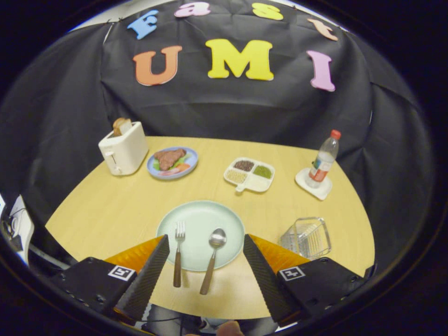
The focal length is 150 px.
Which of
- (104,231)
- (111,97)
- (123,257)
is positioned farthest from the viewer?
(111,97)

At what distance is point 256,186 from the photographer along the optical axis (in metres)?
0.456

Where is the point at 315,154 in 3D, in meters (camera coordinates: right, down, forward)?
(0.473, -0.080, 0.670)

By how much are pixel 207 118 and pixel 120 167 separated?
556 millimetres

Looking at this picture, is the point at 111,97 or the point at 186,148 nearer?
the point at 186,148

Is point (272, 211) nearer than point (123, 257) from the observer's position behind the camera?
No

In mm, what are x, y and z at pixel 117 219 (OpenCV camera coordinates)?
(-293, 163, 316)

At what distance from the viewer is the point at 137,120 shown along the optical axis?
83.0 centimetres

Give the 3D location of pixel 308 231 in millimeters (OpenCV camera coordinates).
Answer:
(194, 159, 269)

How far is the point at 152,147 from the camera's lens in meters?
0.694

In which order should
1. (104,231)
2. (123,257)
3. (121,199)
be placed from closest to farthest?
(123,257) → (104,231) → (121,199)

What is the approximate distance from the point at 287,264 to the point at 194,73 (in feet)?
2.979

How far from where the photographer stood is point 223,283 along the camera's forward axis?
0.211 m

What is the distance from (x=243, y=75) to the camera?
2.116 ft

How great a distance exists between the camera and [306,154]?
0.674m

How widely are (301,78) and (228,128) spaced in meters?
0.568

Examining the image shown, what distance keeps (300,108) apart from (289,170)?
0.460 m

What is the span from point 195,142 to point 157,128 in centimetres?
32.3

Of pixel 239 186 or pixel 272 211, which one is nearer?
pixel 272 211

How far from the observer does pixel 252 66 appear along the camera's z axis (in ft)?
1.981

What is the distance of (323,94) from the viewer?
0.619m

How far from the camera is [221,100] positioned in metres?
0.742

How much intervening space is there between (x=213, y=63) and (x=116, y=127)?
611 millimetres
